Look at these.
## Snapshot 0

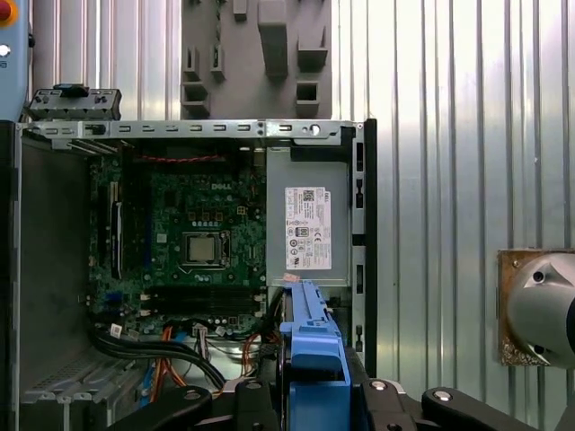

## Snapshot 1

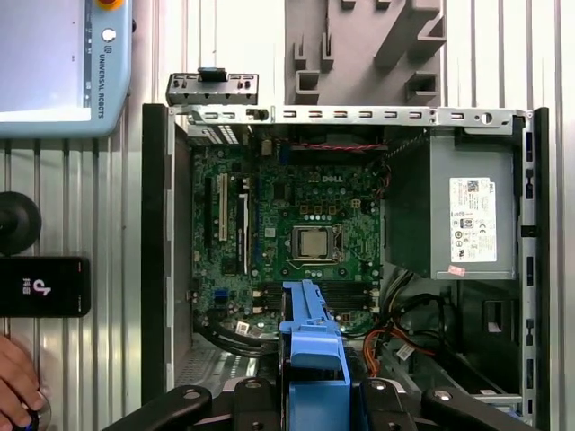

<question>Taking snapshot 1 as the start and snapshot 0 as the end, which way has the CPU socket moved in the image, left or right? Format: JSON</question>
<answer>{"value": "left"}</answer>
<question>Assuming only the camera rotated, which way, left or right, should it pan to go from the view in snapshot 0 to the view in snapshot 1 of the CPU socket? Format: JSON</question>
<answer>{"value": "left"}</answer>
